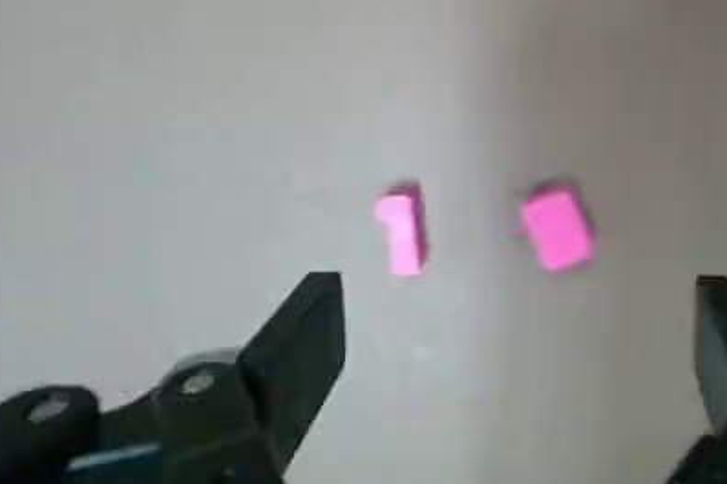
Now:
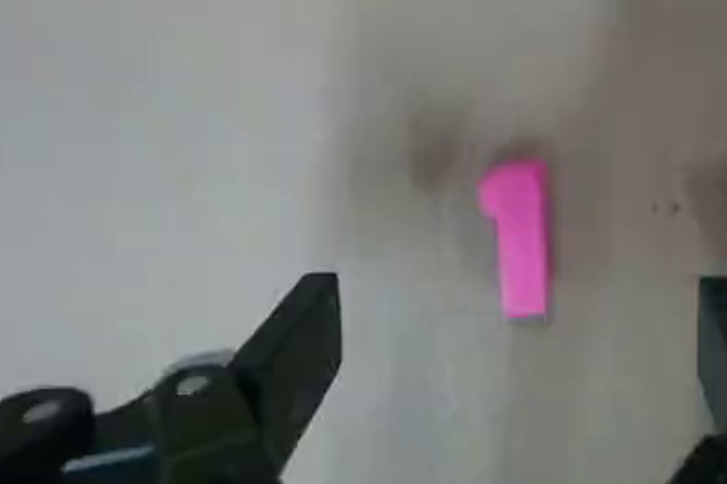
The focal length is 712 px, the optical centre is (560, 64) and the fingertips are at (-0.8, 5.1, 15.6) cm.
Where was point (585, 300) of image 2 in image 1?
[444, 266]
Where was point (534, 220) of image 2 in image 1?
[410, 222]
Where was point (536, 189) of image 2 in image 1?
[410, 204]
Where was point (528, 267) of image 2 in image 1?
[408, 250]
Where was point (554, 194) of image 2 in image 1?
[423, 206]
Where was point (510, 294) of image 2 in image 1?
[397, 265]
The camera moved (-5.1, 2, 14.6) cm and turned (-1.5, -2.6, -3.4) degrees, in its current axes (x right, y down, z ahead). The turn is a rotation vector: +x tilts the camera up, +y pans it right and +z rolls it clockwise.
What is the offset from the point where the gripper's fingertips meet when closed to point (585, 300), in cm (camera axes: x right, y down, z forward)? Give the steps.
Match in image 1: (444, 266)
Lens distortion: small
Corrected for the turn = (444, 266) rotated by (1.5, 2.6, 3.4) degrees = (467, 239)
Parallax in x = 467 - 585 = -118 px
Pixels from centre = 467 - 560 = -93 px
Depth = (focal length · move right - pixels from centre · move ahead) / parallax = (712 · (-5.1) - (-93) · 14.6) / (-118) = (-3631.2 - (-1357.8)) / (-118) = -2273.4 / (-118) = 19.3 cm
Right of the camera = (x - centre x) · depth / focal length = (585 - 560) · 19.3 / 712 = 0.7 cm
Down from the camera = (y - centre y) · depth / focal length = (300 - 64) · 19.3 / 712 = 6.4 cm
Offset = (right, down, depth) - fingertips = (0.7, 6.4, 19.3) - (-0.8, 5.1, 15.6) = (1.5, 1.3, 3.7) cm
Between the fingers? no
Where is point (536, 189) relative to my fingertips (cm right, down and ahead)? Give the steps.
Match in image 1: (410, 204)
Lens distortion: small
Corrected for the turn = (410, 204) rotated by (1.5, 2.6, 3.4) degrees = (437, 176)
Parallax in x = 437 - 536 = -99 px
Pixels from centre = 437 - 560 = -123 px
Depth = (focal length · move right - pixels from centre · move ahead) / parallax = (712 · (-5.1) - (-123) · 14.6) / (-99) = (-3631.2 - (-1795.8)) / (-99) = -1835.4 / (-99) = 18.5 cm
Right of the camera = (x - centre x) · depth / focal length = (536 - 560) · 18.5 / 712 = -0.6 cm
Down from the camera = (y - centre y) · depth / focal length = (189 - 64) · 18.5 / 712 = 3.2 cm
Offset = (right, down, depth) - fingertips = (-0.6, 3.2, 18.5) - (-0.8, 5.1, 15.6) = (0.2, -1.9, 2.9) cm
Between the fingers? no
